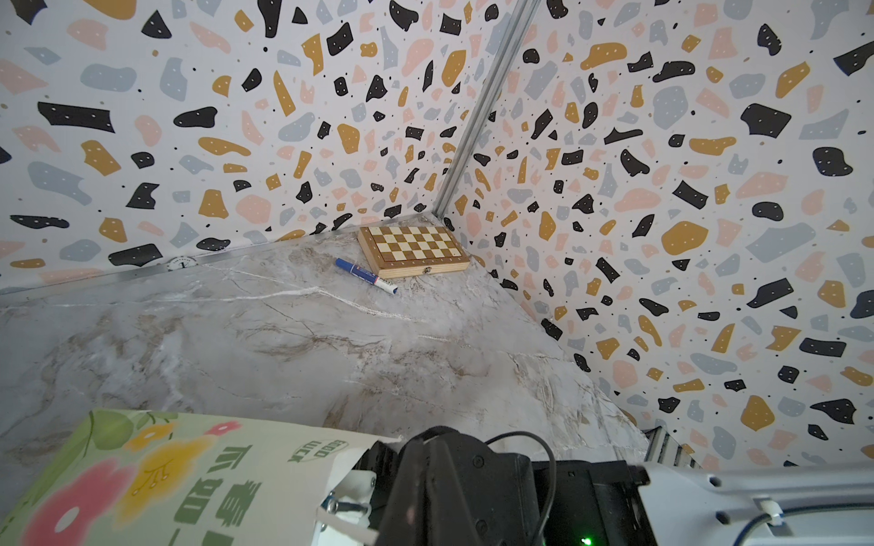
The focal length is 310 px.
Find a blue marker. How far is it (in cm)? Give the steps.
Pixel: (362, 274)
Edge pixels: (336, 260), (396, 291)
Size in pixels = sqrt((396 - 336)^2 + (291 - 260)^2) = 68 px
Real size ≈ 13.1 cm
Distance from the camera = focal length * real size / size in pixels = 310 * 13.1 / 68 = 59.7 cm
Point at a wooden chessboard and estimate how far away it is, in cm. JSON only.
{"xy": [402, 251], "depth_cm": 65.8}
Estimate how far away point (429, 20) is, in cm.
51.6
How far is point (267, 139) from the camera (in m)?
0.473
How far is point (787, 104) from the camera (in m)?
0.457
